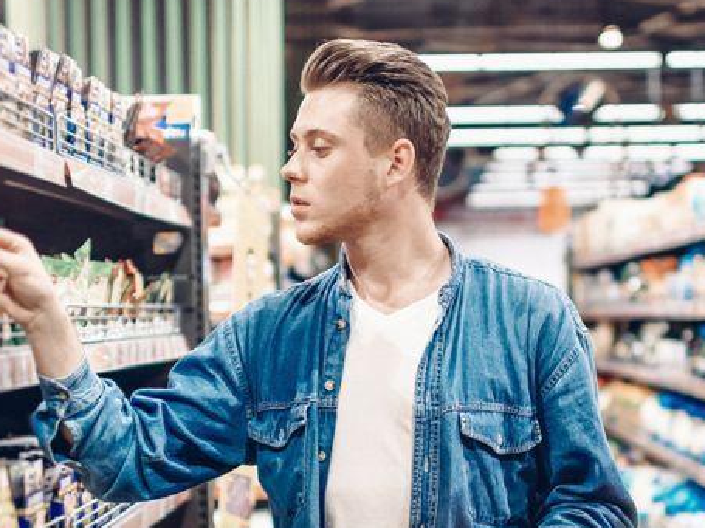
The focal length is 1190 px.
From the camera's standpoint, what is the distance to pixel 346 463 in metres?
1.94

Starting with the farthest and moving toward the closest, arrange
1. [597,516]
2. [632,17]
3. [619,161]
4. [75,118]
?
[619,161]
[632,17]
[75,118]
[597,516]

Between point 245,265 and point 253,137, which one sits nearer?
point 245,265

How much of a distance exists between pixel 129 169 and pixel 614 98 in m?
11.5

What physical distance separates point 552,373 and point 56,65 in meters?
1.06

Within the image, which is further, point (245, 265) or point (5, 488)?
point (245, 265)

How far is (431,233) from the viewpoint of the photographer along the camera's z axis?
208 cm

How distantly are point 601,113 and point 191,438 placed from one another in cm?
1141

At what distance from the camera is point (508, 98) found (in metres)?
14.8

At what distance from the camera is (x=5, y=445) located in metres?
2.20

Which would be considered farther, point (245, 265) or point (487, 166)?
point (487, 166)

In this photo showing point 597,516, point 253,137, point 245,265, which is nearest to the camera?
point 597,516

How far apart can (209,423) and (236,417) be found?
58mm

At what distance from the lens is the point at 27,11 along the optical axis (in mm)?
4867

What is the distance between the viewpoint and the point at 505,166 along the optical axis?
1810 cm

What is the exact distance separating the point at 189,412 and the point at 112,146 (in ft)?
2.39

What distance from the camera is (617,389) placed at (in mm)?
7699

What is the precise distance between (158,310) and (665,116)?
11275 mm

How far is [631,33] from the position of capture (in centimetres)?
1110

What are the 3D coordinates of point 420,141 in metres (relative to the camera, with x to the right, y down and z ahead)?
(0.12, -0.21, 2.03)

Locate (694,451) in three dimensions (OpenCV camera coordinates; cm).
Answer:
(167, 91, 565)

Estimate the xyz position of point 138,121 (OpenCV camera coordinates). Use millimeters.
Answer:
(-465, -309, 2687)

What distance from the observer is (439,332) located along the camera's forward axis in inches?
77.2
